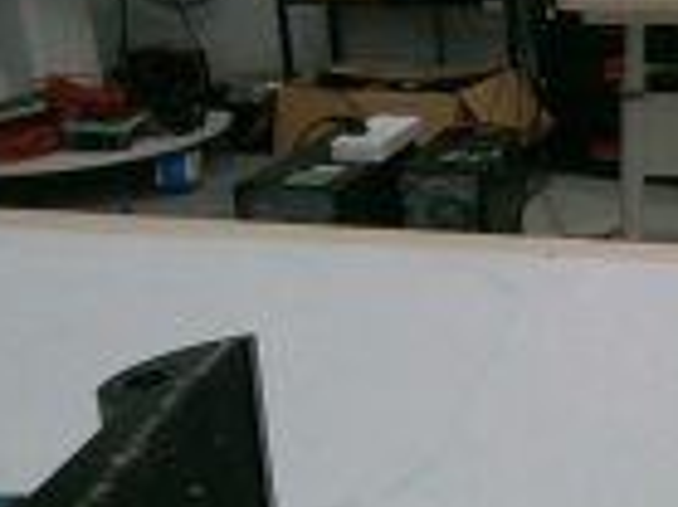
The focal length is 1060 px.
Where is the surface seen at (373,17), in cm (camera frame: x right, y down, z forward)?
(12.7, -74.5, 349.7)

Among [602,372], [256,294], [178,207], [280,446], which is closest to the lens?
[280,446]

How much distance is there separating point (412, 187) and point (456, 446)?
5.076ft

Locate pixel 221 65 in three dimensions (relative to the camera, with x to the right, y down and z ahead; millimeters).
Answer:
(-343, -590, 3613)

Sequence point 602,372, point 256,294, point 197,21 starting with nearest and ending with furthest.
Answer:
1. point 602,372
2. point 256,294
3. point 197,21

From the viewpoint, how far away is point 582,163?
290.0 cm

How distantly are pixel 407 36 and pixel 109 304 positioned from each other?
10.270ft

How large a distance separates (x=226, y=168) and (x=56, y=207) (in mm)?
520

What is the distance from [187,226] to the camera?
518 mm

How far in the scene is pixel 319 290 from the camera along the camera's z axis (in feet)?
1.370

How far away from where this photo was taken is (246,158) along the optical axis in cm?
340.2

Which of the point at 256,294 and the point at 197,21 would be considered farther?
the point at 197,21

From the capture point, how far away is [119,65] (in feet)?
11.259

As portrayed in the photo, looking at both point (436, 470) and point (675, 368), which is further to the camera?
point (675, 368)

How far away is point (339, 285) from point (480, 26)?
3.005 m

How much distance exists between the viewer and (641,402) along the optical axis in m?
0.301

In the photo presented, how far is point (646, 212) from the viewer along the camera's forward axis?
264.4cm

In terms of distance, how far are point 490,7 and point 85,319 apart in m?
2.942

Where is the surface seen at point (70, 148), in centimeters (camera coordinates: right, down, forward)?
(-67.6, -26.7, 305.7)

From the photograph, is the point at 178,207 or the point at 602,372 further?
the point at 178,207

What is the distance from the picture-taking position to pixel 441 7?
318.4 centimetres

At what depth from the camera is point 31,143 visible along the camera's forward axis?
3.028 m

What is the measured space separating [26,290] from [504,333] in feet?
0.631
